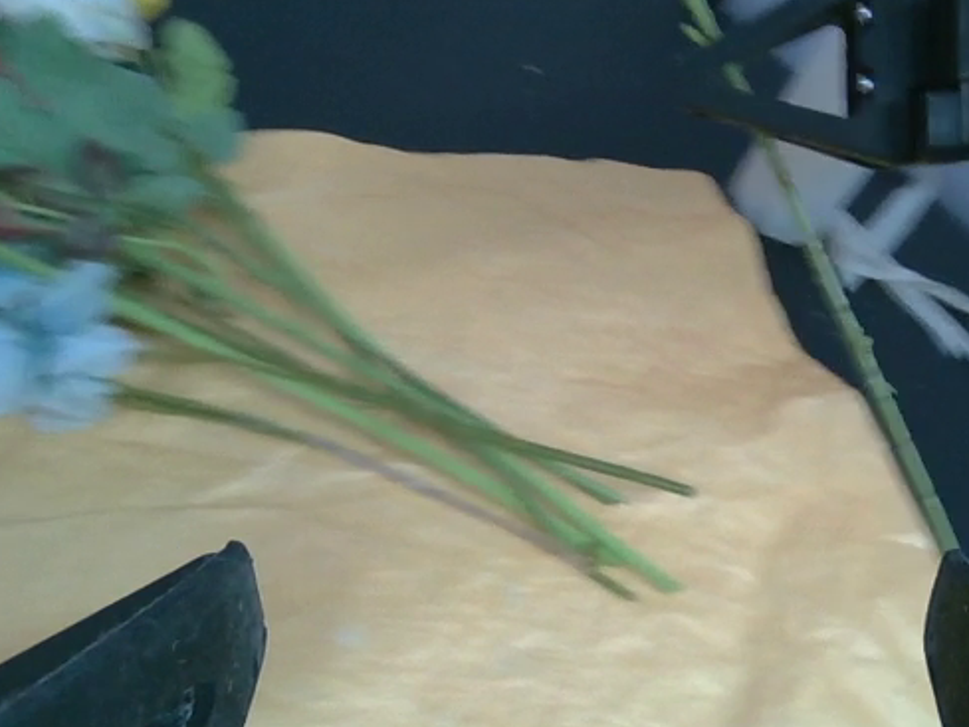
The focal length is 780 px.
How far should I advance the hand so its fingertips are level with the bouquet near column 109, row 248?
25.0 cm.
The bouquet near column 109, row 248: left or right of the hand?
Left.
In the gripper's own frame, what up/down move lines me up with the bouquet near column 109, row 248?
Down 4.3 cm.
